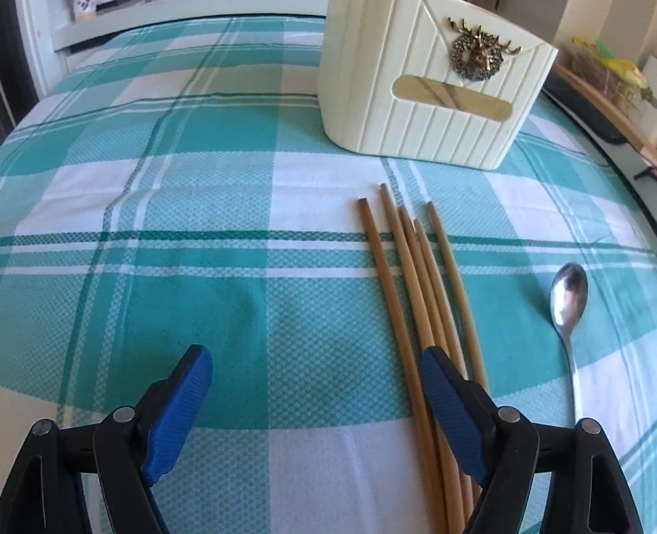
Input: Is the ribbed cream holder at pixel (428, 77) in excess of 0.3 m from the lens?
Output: No
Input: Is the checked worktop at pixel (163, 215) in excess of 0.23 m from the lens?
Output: No
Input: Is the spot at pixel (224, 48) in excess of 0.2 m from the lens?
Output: Yes
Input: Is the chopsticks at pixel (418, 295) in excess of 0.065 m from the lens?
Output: Yes
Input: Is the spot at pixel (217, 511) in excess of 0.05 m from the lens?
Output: Yes
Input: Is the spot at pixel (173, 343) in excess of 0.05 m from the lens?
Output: Yes
